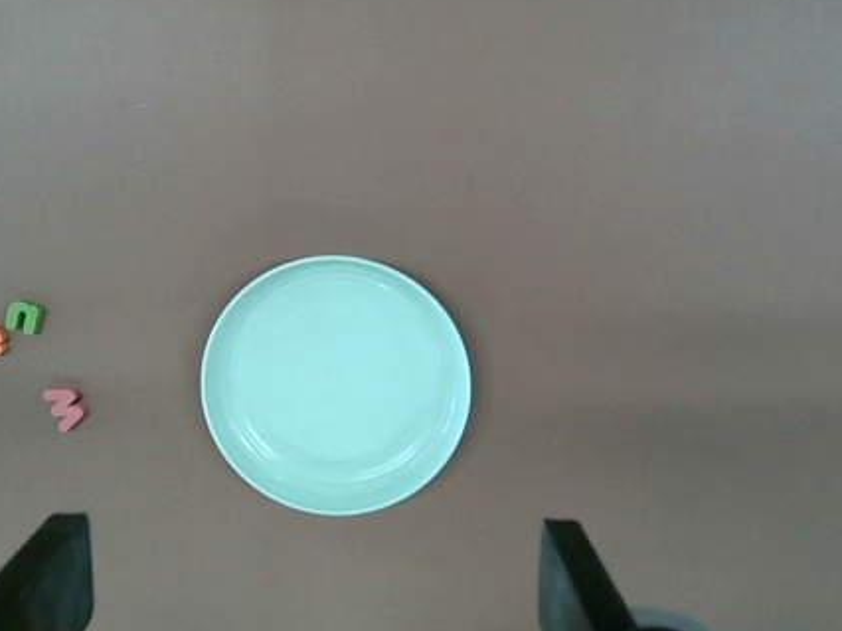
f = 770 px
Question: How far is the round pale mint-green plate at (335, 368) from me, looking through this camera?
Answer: 57.9 cm

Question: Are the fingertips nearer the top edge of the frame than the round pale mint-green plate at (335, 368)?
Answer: no

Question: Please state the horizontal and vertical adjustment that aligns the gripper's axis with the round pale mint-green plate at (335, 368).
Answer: 1.4 cm left / 7.1 cm down

